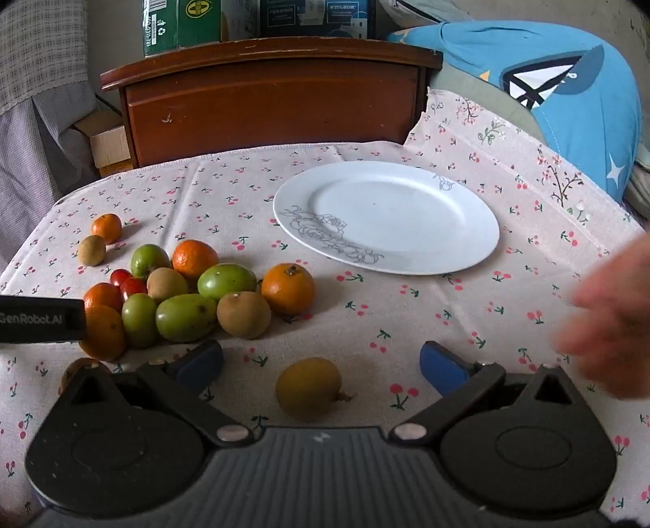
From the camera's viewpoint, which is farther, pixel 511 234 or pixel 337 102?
pixel 337 102

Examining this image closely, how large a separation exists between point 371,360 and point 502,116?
30.2 centimetres

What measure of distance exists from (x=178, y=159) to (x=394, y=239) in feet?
1.129

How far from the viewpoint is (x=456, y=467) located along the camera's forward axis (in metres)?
0.043

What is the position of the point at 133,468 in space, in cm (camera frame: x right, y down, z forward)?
(-3.5, 3.6, 3.9)

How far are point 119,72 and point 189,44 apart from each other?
10.6 cm

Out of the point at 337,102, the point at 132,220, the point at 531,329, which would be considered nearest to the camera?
the point at 531,329

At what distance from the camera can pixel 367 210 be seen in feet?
0.892

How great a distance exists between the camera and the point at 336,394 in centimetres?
12.2

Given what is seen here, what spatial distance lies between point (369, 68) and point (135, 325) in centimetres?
42.1

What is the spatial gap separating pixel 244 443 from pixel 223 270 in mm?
131

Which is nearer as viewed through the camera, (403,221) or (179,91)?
(403,221)

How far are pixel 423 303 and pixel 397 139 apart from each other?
1.145ft

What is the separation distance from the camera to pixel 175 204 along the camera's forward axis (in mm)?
293

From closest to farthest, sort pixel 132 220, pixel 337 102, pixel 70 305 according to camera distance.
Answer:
1. pixel 70 305
2. pixel 132 220
3. pixel 337 102

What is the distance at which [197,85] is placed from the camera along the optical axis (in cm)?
33.0

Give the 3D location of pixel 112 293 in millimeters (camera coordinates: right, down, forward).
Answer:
(-135, 14, 162)

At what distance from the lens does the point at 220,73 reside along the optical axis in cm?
32.5

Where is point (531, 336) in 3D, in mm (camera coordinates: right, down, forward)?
(136, 41, 157)

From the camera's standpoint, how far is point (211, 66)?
314 mm

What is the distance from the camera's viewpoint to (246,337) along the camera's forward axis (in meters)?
0.157

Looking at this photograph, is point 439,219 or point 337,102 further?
point 337,102

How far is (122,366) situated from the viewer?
5.55 inches
